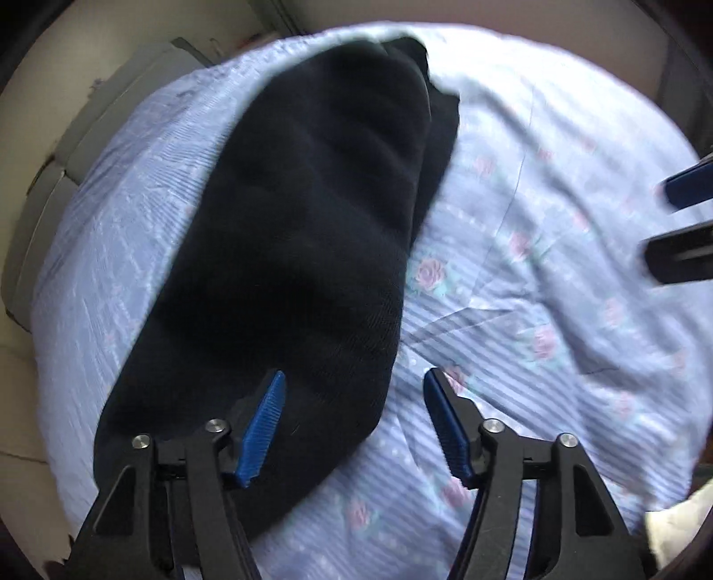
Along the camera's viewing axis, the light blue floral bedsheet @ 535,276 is 0.133 meters out.
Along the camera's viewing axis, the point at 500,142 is 0.173 meters out.
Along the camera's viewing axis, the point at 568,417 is 0.108 meters out.
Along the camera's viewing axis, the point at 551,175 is 0.152 meters out.
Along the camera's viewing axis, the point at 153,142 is 0.457 meters out.
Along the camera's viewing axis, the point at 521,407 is 0.120 meters out.
